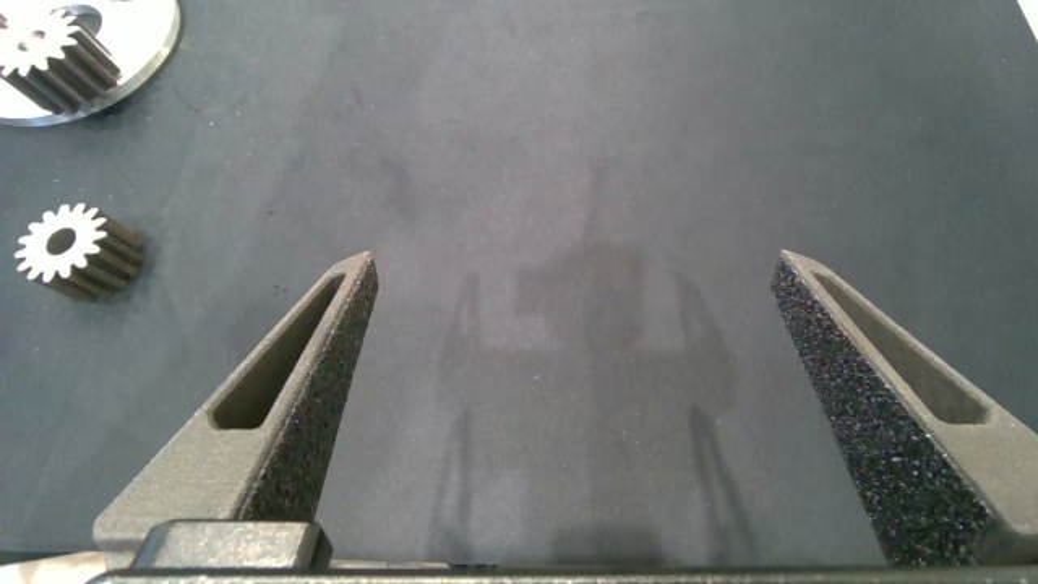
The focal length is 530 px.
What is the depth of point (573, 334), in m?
0.236
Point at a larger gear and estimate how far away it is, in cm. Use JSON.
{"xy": [59, 67], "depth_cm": 28.3}
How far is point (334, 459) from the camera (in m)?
0.220
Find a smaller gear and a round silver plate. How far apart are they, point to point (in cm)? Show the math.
Smaller gear: at (81, 257), depth ≈ 24.3 cm
Round silver plate: at (138, 33), depth ≈ 32.2 cm
Difference in the image plane ≈ 14.7 cm
Depth difference = 32.2 - 24.3 = 7.9 cm
Straight-line distance = √(difference in the image plane² + depth difference²) = √(14.7² + 7.9²) = 16.7 cm
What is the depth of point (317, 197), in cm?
27.3
